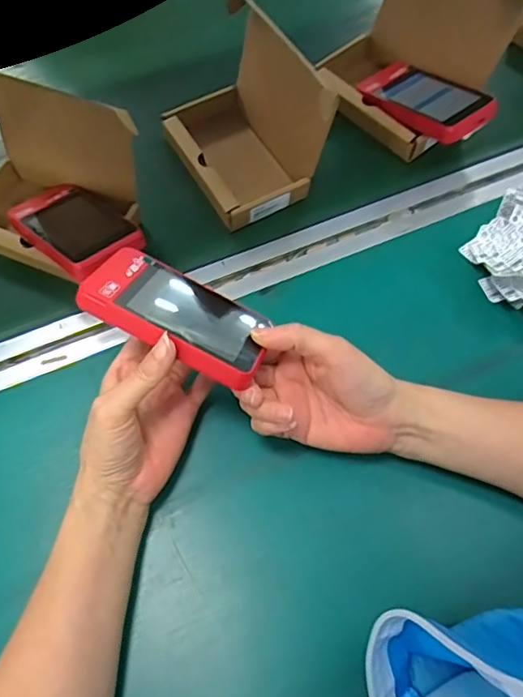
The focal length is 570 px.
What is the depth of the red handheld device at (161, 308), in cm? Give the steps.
Edges: (90, 274), (260, 364)
Actual size ≈ 12.3 cm
Size in pixels = √((260 - 90)² + (364 - 274)²) = 192 px
Distance from the camera = focal length × actual size / size in pixels = 570 × 12.3 / 192 = 36.5 cm
